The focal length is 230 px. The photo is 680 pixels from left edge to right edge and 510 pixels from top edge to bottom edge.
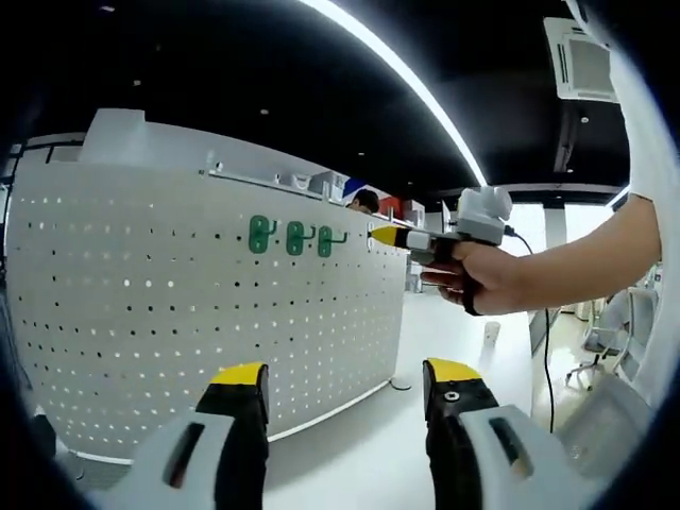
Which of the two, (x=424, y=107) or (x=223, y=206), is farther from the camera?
(x=424, y=107)

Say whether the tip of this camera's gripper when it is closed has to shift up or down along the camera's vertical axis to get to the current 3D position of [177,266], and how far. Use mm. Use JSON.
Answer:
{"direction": "up", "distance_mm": 44}

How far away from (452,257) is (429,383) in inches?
7.96

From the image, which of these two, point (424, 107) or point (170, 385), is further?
point (424, 107)

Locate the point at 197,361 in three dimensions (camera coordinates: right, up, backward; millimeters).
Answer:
(-165, -115, -195)

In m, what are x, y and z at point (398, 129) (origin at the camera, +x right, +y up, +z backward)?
(0.744, 1.757, -2.599)

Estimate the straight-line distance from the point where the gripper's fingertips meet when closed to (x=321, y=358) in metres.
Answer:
0.232

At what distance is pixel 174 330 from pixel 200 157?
2.755 m

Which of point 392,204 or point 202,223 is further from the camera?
point 392,204

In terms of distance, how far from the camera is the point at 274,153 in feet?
9.206

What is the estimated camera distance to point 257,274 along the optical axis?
0.826 feet

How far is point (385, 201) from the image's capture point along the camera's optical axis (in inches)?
182.20

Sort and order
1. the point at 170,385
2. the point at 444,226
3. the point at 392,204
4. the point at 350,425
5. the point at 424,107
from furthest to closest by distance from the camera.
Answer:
the point at 392,204, the point at 424,107, the point at 444,226, the point at 350,425, the point at 170,385

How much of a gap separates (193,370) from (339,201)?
317.2cm

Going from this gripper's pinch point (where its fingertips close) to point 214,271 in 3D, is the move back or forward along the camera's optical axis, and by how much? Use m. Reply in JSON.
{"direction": "forward", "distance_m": 0.089}

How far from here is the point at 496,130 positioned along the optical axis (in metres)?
2.249

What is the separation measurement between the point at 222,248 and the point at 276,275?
7.7 centimetres

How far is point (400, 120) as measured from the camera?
241.8 cm

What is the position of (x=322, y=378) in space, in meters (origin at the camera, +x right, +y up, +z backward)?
(-0.035, -0.196, -0.332)

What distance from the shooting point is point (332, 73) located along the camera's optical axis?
165.6 centimetres

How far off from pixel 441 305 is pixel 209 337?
156.6 cm

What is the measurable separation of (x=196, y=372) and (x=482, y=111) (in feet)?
10.811

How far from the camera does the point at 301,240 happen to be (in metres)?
0.294

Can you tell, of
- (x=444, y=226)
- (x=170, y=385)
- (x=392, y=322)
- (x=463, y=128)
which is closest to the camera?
(x=170, y=385)

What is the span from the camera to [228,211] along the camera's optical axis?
0.221m

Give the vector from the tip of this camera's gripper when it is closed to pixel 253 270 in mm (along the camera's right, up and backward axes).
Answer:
(-103, 38, -124)

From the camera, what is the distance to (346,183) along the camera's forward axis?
4024mm
